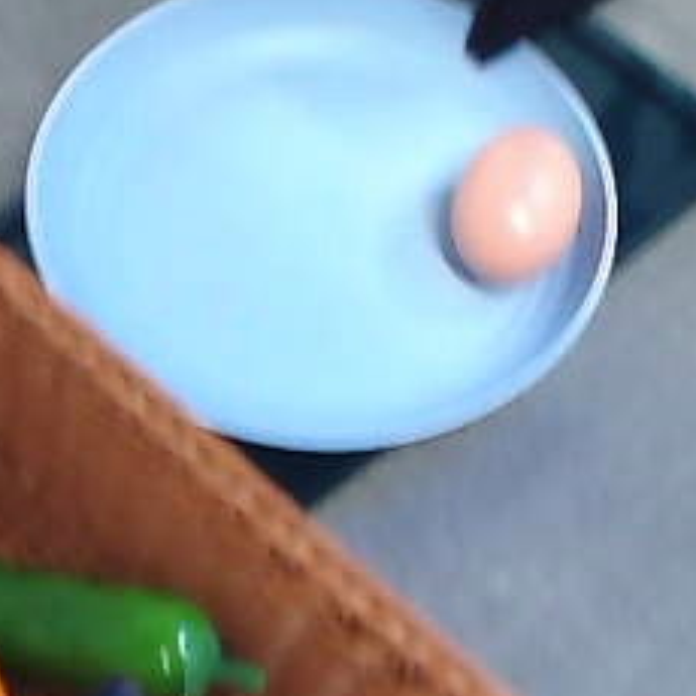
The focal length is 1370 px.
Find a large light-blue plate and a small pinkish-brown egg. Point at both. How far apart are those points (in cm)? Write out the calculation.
Large light-blue plate: at (255, 149), depth ≈ 52.4 cm
Small pinkish-brown egg: at (518, 198), depth ≈ 48.1 cm
Difference in the image plane ≈ 10.1 cm
Depth difference = 52.4 − 48.1 = 4.3 cm
Distance = √(difference in the image plane² + depth difference²) = √(10.1² + 4.3²) = 11.0 cm
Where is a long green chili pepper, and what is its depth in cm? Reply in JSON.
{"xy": [68, 627], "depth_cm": 37.3}
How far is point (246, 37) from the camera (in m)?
0.540
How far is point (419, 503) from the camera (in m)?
0.452
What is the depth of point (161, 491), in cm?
39.4
